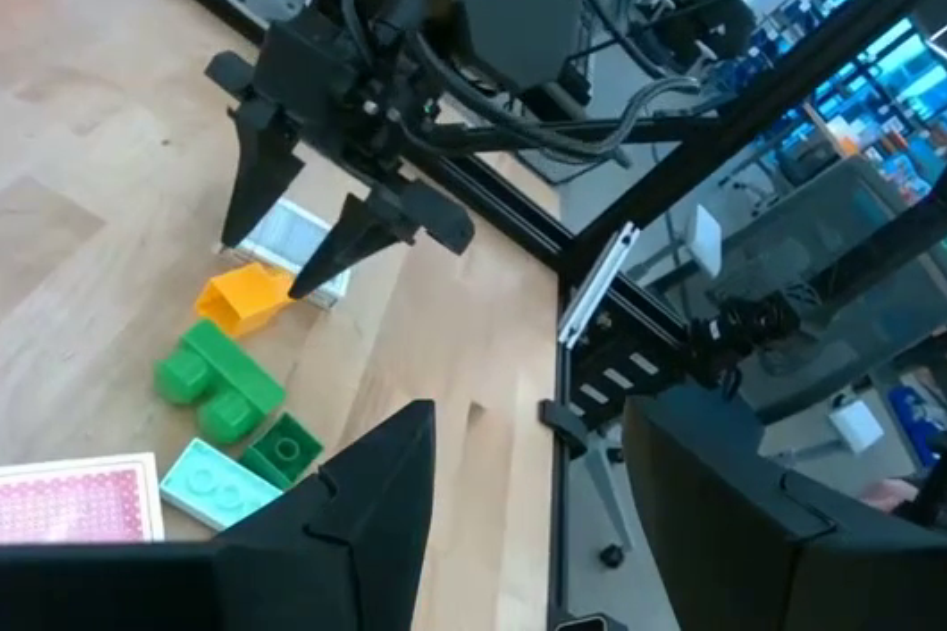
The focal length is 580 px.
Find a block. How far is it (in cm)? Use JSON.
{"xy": [211, 488], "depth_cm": 29.1}
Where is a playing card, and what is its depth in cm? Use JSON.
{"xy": [84, 499], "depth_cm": 24.9}
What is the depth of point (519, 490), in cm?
44.6
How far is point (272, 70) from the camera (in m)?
0.284
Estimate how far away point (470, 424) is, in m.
0.453
